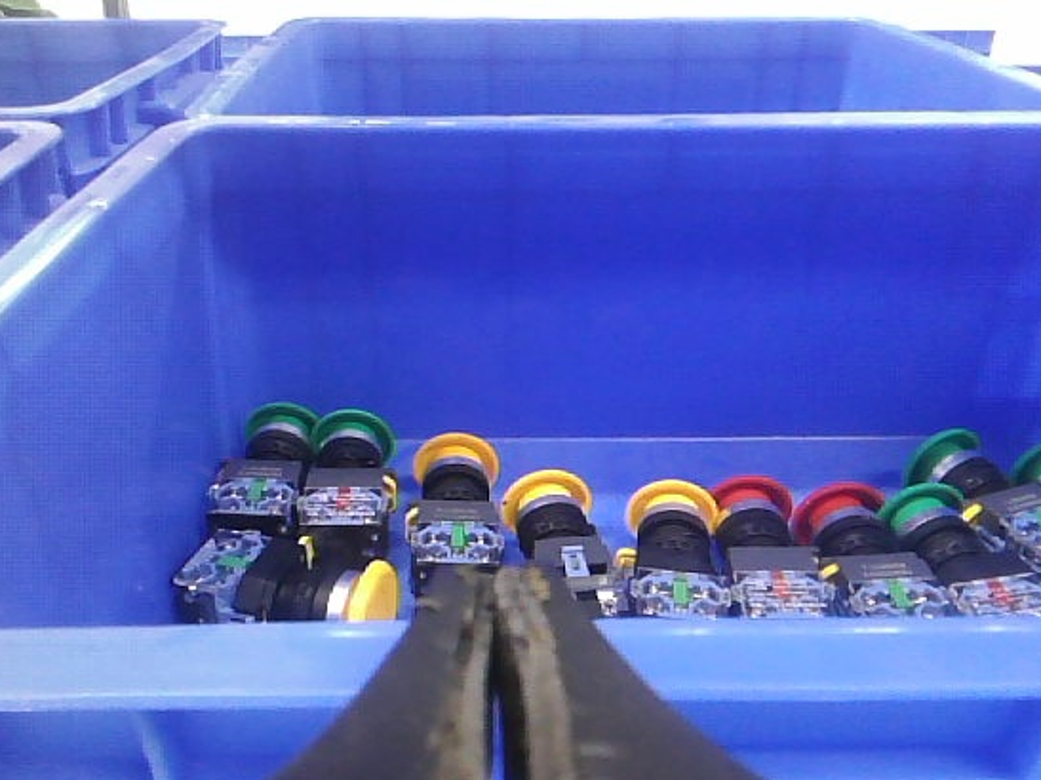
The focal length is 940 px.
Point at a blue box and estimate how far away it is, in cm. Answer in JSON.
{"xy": [351, 67], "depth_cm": 68.0}
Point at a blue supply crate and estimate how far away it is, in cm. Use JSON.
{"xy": [703, 299], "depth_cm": 44.0}
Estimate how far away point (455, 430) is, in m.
0.472
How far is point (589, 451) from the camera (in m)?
0.470
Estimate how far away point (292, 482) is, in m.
0.393
